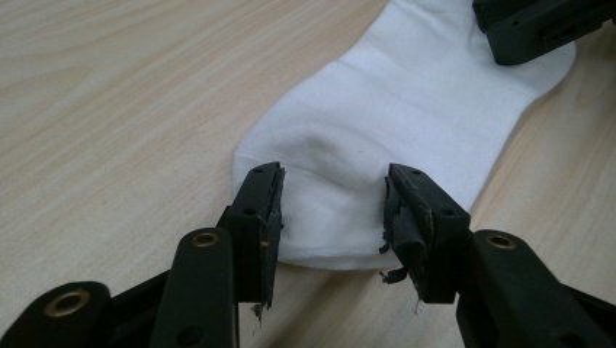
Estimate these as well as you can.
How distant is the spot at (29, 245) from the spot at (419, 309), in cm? 12.9 cm
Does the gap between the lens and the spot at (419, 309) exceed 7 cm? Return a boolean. True
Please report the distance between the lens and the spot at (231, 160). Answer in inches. 4.8 in
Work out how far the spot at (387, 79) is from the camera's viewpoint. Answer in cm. 14.1 cm
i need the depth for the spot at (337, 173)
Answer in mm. 102 mm
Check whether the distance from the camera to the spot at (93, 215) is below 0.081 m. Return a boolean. False
